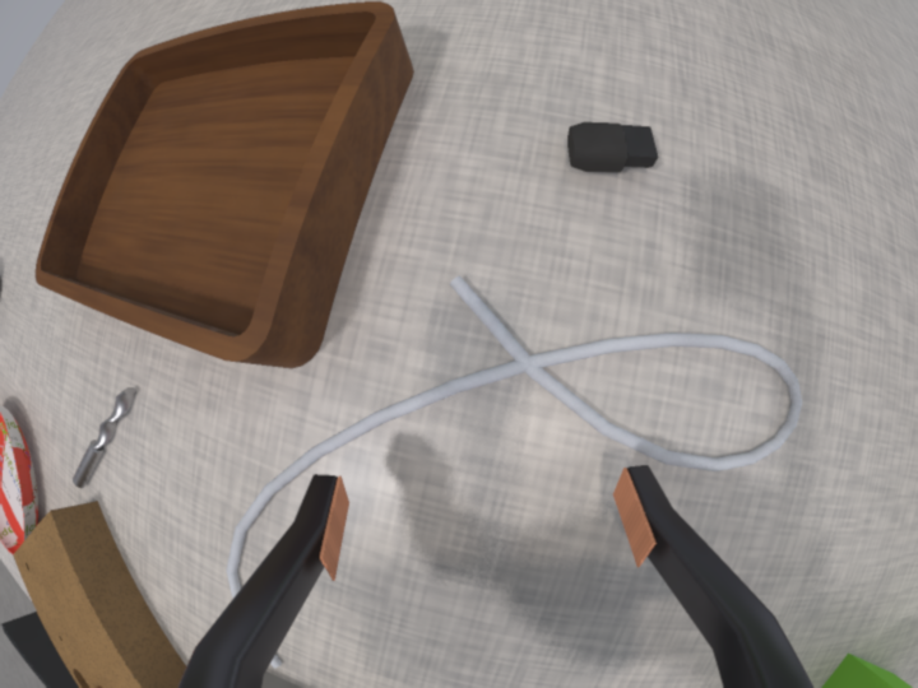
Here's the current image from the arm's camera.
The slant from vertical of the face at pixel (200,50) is 0°.
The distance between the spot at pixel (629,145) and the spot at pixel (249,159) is 0.18 m.
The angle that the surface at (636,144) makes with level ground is 0°.
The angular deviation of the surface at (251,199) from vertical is 90°.
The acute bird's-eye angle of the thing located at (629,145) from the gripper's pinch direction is 0°.
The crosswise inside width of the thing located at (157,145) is 0.15 m.
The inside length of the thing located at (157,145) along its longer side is 0.19 m.
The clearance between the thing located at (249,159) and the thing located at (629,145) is 0.08 m.
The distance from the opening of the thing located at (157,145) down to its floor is 0.03 m.
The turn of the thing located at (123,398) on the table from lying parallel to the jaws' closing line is 42°.
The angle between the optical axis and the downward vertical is 9°.
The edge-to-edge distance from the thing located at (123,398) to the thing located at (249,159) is 0.04 m.
